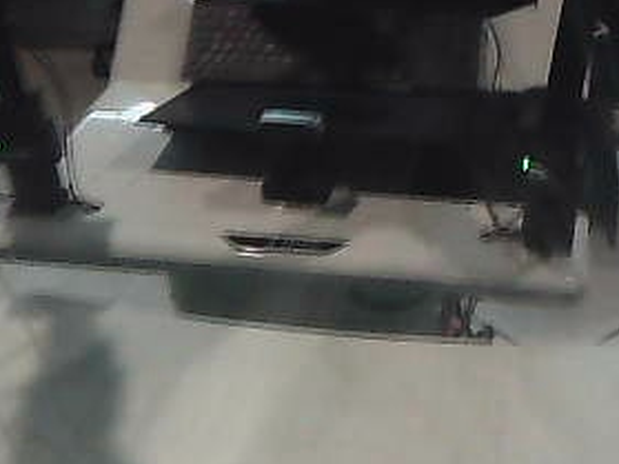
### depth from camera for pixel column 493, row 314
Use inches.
42.3 inches

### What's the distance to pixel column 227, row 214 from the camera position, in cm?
125.4 centimeters

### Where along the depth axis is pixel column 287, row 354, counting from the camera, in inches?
40.8 inches

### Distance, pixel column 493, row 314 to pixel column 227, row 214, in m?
0.366 meters

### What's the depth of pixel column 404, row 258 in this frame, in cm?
115.3 centimeters

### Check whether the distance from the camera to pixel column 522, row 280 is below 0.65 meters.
no

